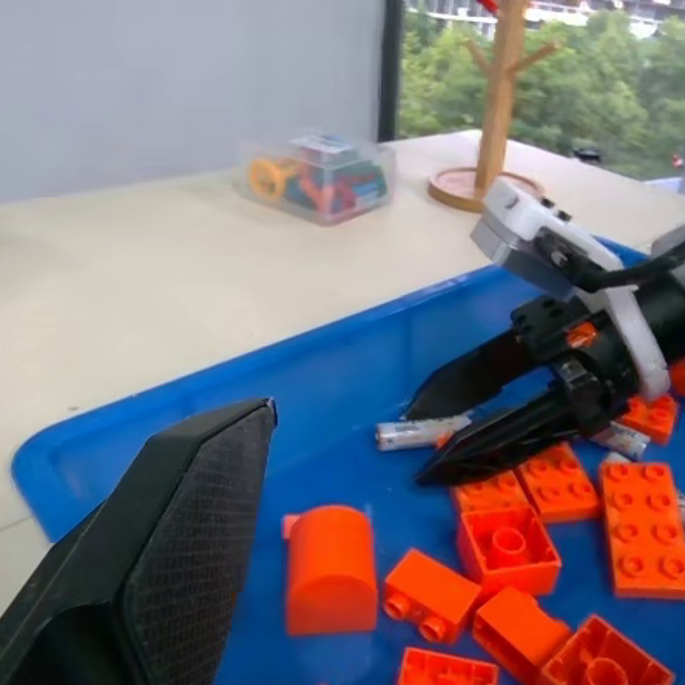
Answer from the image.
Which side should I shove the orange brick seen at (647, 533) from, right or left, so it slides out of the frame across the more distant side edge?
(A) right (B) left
A
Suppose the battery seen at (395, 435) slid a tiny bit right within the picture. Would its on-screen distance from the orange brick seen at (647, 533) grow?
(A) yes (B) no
B
